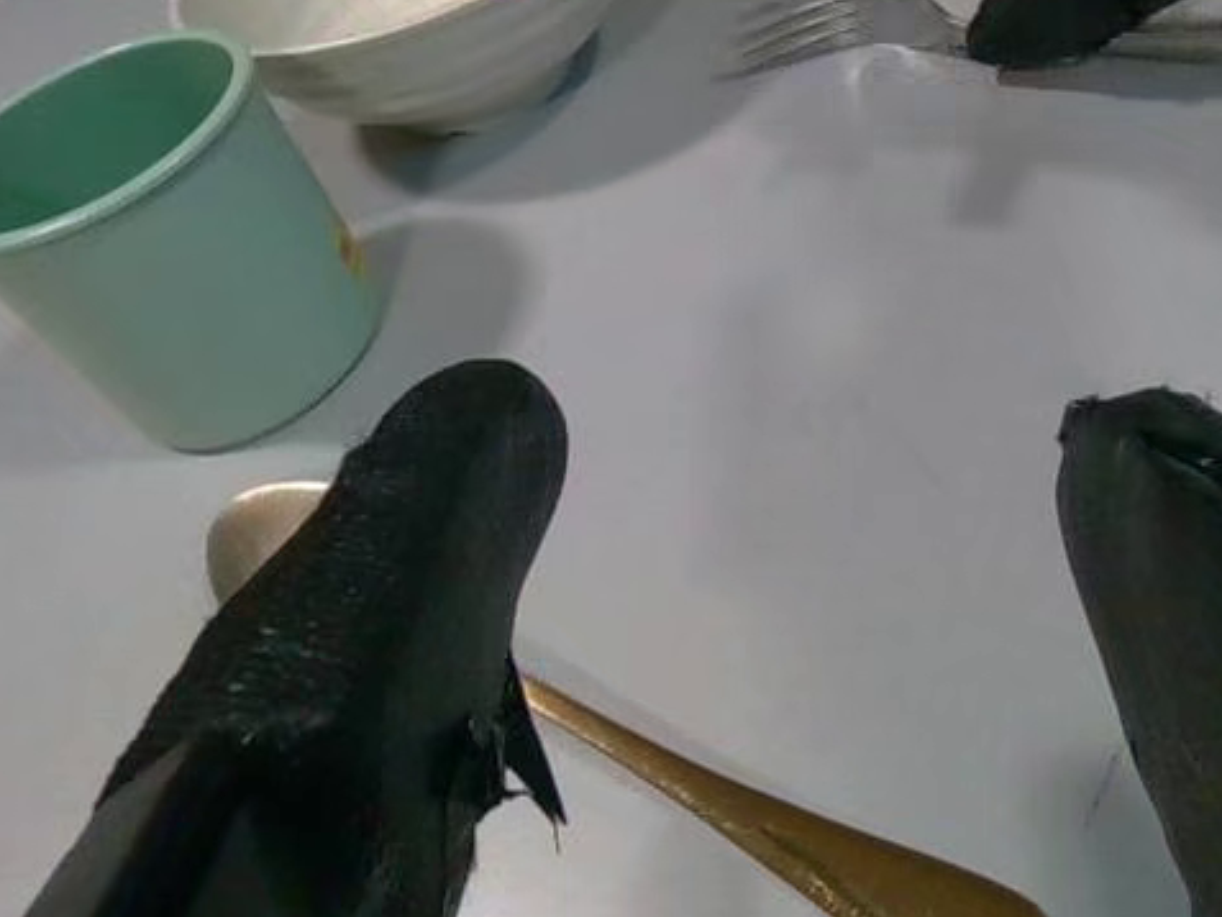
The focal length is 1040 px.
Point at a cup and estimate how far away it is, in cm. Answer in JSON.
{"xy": [137, 203], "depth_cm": 21.4}
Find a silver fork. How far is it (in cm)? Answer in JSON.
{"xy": [867, 8], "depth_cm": 34.4}
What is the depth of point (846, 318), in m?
0.26
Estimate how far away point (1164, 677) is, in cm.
8.0
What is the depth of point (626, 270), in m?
0.29
